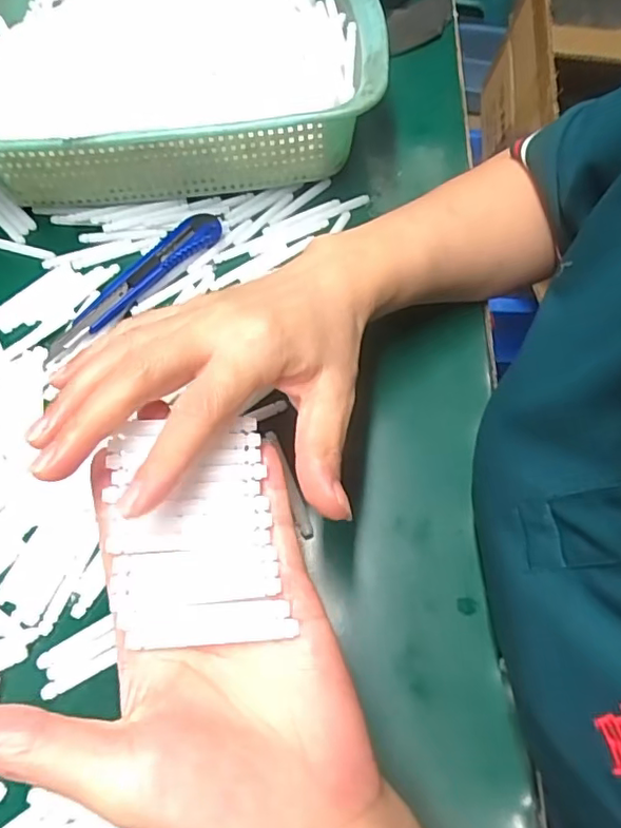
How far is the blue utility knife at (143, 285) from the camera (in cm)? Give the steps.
Opposite edges: (44, 362), (220, 219)
Actual size across the line of sight ≈ 14.3 cm
Size in the image = √((220 - 44)² + (362 - 219)²) = 227 px
Focal length ≈ 600 px
Distance from the camera = focal length × actual size / size in the image = 600 × 14.3 / 227 = 37.8 cm
